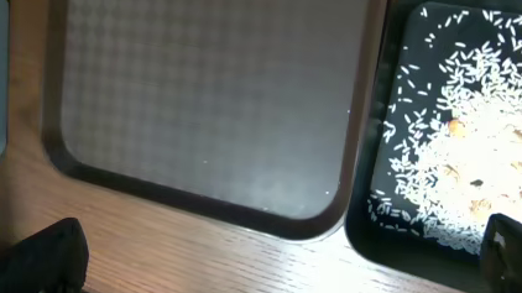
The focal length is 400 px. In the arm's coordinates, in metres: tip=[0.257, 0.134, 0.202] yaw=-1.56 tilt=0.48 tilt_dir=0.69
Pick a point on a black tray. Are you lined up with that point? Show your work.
Black tray: at (225, 166)
Spot straight below the gripper: (364, 138)
Gap right in the image ≈ -0.112 m
Gap up in the image ≈ -0.031 m
Image right, in the arm's axes = (cos(yaw), sin(yaw)) = (cos(-1.56), sin(-1.56)) = (0.011, -1.000)
Image up, in the arm's axes = (-sin(yaw), cos(yaw)) = (1.000, 0.011)
Move = gap right * image right + gap up * image up = -0.112 * (0.011, -1.000) + (-0.031) * (1.000, 0.011) = (-0.032, 0.112) m
New position = tip + move = (0.257, 0.134) + (-0.032, 0.112) = (0.225, 0.246) m
Length of the move = sqrt((-0.032)^2 + 0.112^2) = 0.116 m
Lined up (within 0.02 m)? 0.116 >= 0.02, so no
